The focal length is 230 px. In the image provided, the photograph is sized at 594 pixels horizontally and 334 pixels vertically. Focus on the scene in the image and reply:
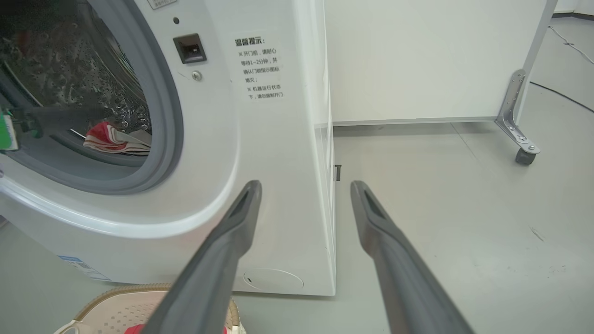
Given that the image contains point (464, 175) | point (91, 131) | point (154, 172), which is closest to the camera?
point (154, 172)

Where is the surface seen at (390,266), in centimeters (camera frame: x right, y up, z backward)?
(2.8, -3.0, -6.7)

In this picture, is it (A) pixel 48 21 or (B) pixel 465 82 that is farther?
(B) pixel 465 82

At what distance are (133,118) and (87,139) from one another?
22.6 centimetres

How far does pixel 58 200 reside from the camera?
33.6cm

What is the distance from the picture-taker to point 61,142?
32.8 cm

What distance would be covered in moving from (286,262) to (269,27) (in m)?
0.306

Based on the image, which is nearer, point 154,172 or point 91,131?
point 154,172

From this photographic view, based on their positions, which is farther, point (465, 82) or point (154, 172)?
point (465, 82)

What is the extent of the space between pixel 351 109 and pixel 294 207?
0.627 meters

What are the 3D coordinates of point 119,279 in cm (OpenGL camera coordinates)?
(-38.1, -24.3, -47.3)

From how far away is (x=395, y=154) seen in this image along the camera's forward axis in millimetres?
763

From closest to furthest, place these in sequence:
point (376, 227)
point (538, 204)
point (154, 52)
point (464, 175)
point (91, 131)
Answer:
point (376, 227) → point (154, 52) → point (91, 131) → point (538, 204) → point (464, 175)

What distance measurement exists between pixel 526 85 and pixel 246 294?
3.155 ft

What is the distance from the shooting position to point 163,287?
1.147 ft

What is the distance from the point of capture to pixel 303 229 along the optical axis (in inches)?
11.22

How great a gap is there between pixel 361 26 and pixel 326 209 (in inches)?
22.97

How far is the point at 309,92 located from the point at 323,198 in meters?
0.122

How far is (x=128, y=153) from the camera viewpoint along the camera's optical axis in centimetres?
35.8

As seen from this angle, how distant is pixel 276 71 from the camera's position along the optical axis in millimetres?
165

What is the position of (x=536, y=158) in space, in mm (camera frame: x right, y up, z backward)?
(720, 20, -657)

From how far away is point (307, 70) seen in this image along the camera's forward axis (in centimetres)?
16.8

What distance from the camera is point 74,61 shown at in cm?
44.5
